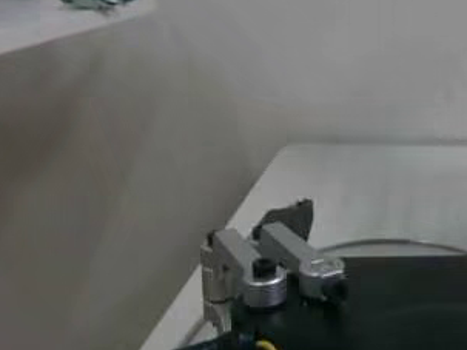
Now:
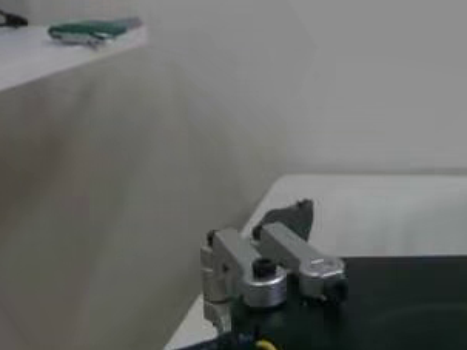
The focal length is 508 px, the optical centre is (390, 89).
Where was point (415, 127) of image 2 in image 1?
[417, 98]
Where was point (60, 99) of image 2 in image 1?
[69, 67]
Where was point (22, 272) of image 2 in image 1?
[34, 236]
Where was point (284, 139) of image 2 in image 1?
[288, 109]
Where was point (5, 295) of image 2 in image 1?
[18, 258]
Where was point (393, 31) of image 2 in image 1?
[397, 2]
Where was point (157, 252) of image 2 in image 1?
[165, 218]
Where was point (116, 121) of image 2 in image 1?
[124, 89]
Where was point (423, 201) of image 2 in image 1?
[424, 169]
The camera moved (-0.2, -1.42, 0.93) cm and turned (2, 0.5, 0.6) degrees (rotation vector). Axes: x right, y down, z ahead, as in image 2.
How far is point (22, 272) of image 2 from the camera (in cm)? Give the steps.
Match in image 1: (34, 236)
Lens distortion: too large to triangulate
Estimated depth ≈ 78.1 cm
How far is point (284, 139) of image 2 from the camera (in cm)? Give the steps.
Match in image 1: (288, 109)
Lens distortion: small
With the camera's turn undone = (288, 109) rotated by (-2, -0.5, -0.6) degrees = (283, 128)
Shift in y = 128 - 139 = -11 px
Pixels from centre = 128 - 89 = 39 px
Depth = (focal length × move down - pixels from centre × move ahead) / shift = (508 × (-1.42) - 39 × 0.93) / (-11) = (-721.36 - 36.27) / (-11) = -757.63 / (-11) = 68.9 cm
